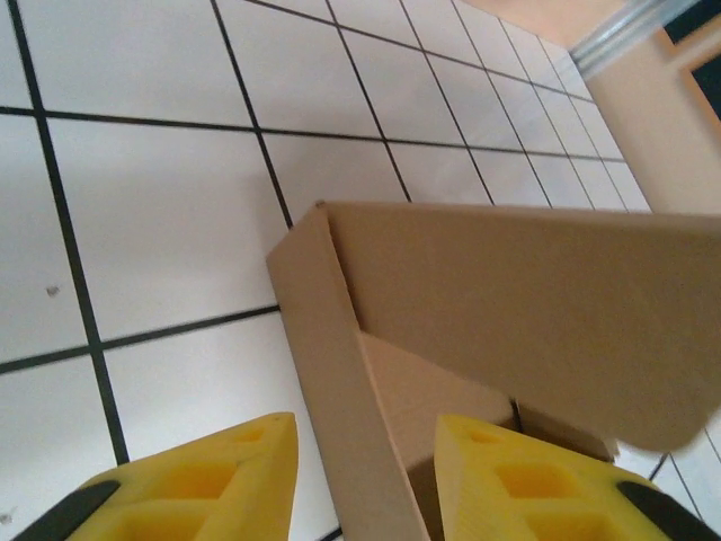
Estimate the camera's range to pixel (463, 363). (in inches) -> 5.3 in.
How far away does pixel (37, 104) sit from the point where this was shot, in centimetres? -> Around 18.0 cm.
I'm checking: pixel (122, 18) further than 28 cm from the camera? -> nope
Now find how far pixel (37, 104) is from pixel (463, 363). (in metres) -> Close to 0.194 m.
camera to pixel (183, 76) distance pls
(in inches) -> The camera is 9.0 in from pixel (183, 76).
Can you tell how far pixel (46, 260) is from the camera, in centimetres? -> That's 16.1 cm.
